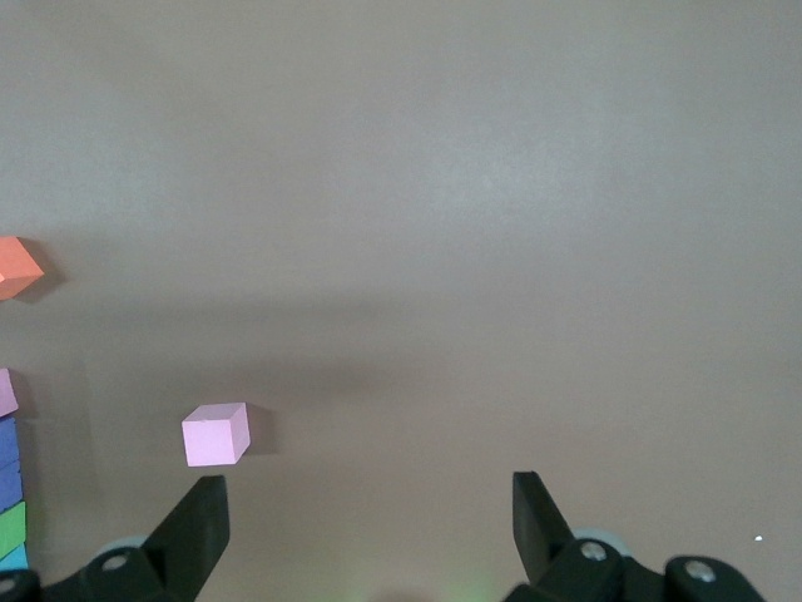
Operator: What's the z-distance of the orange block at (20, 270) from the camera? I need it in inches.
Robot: 23.4 inches.
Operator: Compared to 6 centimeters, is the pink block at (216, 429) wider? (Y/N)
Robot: Y.
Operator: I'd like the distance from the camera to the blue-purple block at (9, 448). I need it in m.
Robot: 0.654 meters.
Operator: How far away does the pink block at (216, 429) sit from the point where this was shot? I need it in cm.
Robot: 59.5 centimeters.
